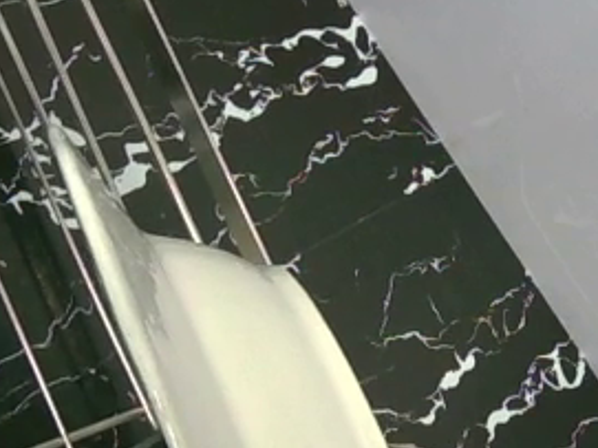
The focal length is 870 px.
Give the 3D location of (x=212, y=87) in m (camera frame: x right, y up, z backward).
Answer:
(-0.040, 0.065, -0.447)

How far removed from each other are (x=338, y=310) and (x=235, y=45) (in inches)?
5.72

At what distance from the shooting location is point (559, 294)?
479mm

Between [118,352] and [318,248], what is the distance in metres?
0.113

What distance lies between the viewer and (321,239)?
43.7cm

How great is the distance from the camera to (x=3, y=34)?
1.348 ft

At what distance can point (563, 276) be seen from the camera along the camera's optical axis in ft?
1.547

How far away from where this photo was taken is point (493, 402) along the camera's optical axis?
1.448ft

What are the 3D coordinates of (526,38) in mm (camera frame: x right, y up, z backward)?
(114, 93, -434)

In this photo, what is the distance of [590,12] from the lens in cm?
40.2

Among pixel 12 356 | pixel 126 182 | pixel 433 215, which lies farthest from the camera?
pixel 433 215

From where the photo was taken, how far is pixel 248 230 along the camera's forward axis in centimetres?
41.8

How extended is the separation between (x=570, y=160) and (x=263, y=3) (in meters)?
0.181

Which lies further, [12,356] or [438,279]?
[438,279]

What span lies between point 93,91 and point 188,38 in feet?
0.196

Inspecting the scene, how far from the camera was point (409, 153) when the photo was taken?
486mm

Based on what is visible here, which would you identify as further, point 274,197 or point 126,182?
point 274,197

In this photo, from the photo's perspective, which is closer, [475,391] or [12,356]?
[12,356]

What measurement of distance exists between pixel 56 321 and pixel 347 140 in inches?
7.12

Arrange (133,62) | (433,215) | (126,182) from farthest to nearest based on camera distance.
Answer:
1. (433,215)
2. (133,62)
3. (126,182)

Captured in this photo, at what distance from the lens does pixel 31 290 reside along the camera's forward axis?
1.208 ft

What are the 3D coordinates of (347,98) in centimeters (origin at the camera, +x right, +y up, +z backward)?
(2.8, 6.7, -48.2)
